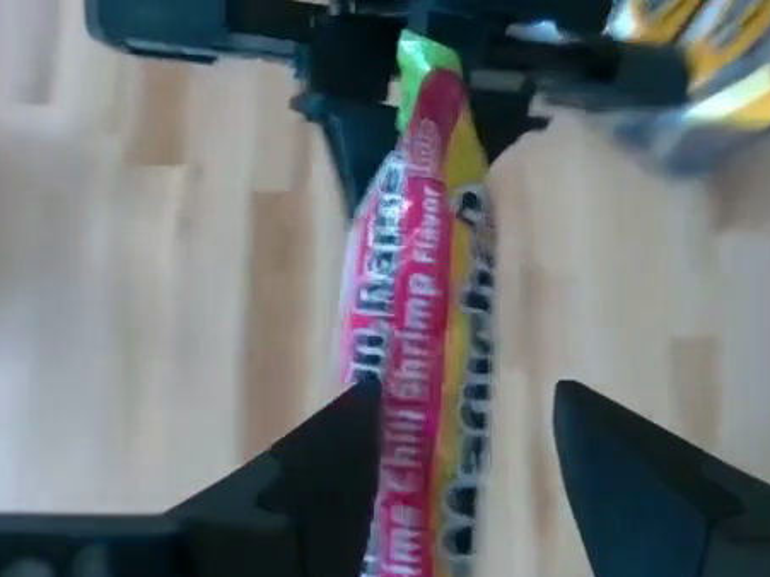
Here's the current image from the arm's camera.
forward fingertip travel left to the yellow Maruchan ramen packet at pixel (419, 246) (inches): 0.8
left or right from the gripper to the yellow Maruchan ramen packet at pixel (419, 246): left
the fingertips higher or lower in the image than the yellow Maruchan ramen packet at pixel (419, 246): lower
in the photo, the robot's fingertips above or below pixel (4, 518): above
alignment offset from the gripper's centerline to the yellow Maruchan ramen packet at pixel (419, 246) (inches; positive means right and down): [-0.5, -1.1]
